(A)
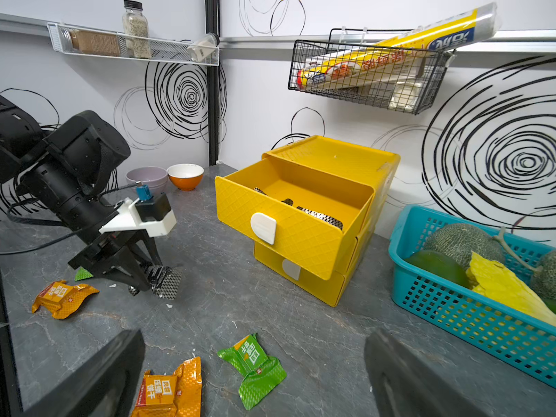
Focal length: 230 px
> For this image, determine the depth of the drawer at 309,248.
10.7 inches.
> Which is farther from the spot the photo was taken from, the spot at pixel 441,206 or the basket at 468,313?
The spot at pixel 441,206.
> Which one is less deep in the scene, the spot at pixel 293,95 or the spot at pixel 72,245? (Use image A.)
The spot at pixel 72,245.
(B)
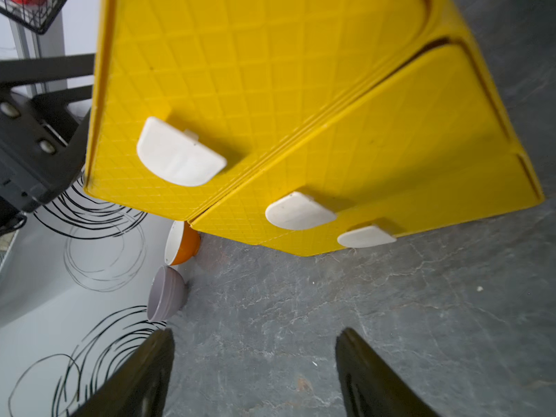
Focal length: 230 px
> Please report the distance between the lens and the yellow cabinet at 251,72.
2.9 inches.
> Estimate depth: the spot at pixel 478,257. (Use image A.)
16.5 inches.
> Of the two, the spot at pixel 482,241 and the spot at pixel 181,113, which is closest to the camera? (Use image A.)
The spot at pixel 482,241.
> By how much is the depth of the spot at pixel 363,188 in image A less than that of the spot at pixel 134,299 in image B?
10.4 inches.
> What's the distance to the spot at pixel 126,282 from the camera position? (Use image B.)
23.7 inches.
